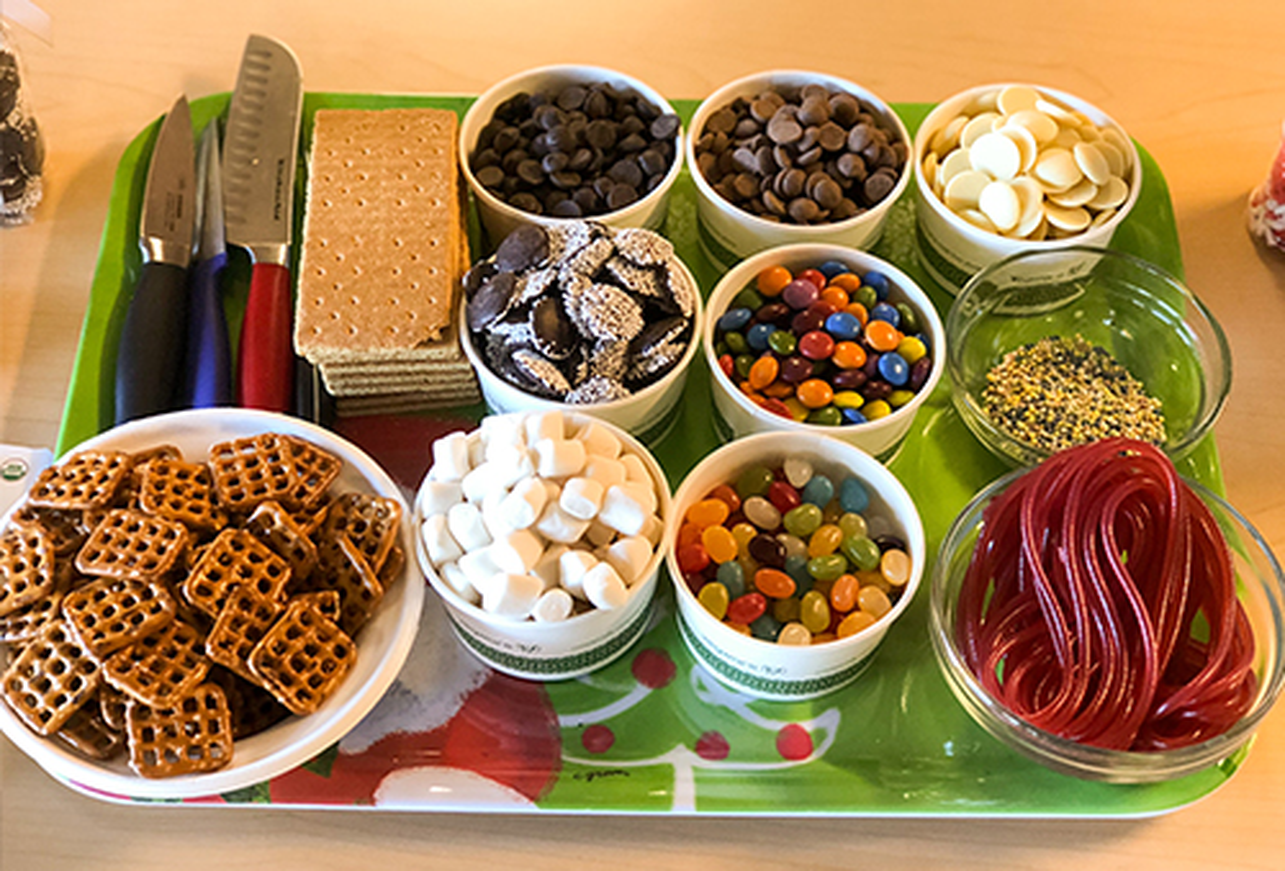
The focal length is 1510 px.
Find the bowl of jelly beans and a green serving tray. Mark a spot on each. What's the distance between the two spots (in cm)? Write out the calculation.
Bowl of jelly beans: at (790, 561), depth ≈ 54.0 cm
Green serving tray: at (656, 679), depth ≈ 54.9 cm
Difference in the image plane ≈ 6.5 cm
Depth difference = 54.9 - 54.0 = 0.9 cm
Total distance = √(difference in the image plane² + depth difference²) = √(6.5² + 0.9²) = 6.6 cm
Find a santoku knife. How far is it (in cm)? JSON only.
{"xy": [263, 214], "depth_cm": 62.0}
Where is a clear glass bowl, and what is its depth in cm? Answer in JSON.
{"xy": [1098, 317], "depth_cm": 63.6}
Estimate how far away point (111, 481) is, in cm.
51.9
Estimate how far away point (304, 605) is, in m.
0.503
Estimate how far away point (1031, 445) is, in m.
0.574
